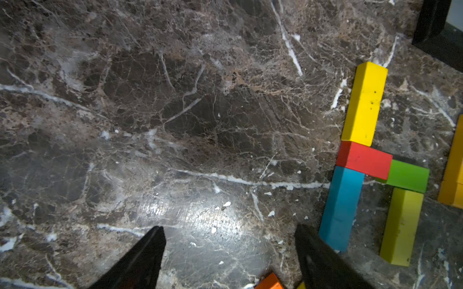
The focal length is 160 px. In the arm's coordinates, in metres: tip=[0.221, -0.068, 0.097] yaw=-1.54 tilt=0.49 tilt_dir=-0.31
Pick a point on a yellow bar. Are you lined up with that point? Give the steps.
Yellow bar: at (372, 73)
Going straight down, the gripper lands at: (214, 189)
Gap right in the image ≈ 0.183 m
Gap up in the image ≈ 0.121 m
Image right, in the arm's axes = (cos(yaw), sin(yaw)) = (cos(-1.54), sin(-1.54)) = (0.031, -1.000)
Image up, in the arm's axes = (-sin(yaw), cos(yaw)) = (1.000, 0.031)
Move = gap right × image right + gap up × image up = 0.183 × (0.031, -1.000) + 0.121 × (1.000, 0.031) = (0.127, -0.179) m
New position = tip + move = (0.221, -0.068) + (0.127, -0.179) = (0.348, -0.247) m
Distance to move = √(0.127² + (-0.179)²) = 0.219 m
Lined up (within 0.02 m)? 0.219 ≥ 0.02, so no
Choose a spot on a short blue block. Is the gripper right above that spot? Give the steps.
Short blue block: at (340, 212)
Going straight down, the gripper lands at: (214, 189)
Gap right in the image ≈ 0.142 m
Gap up in the image ≈ -0.028 m
Image right, in the arm's axes = (cos(yaw), sin(yaw)) = (cos(-1.54), sin(-1.54)) = (0.031, -1.000)
Image up, in the arm's axes = (-sin(yaw), cos(yaw)) = (1.000, 0.031)
Move = gap right × image right + gap up × image up = 0.142 × (0.031, -1.000) + (-0.028) × (1.000, 0.031) = (-0.024, -0.143) m
New position = tip + move = (0.221, -0.068) + (-0.024, -0.143) = (0.197, -0.211) m
Distance to move = √((-0.024)² + (-0.143)²) = 0.145 m
Lined up (within 0.02 m)? 0.145 ≥ 0.02, so no
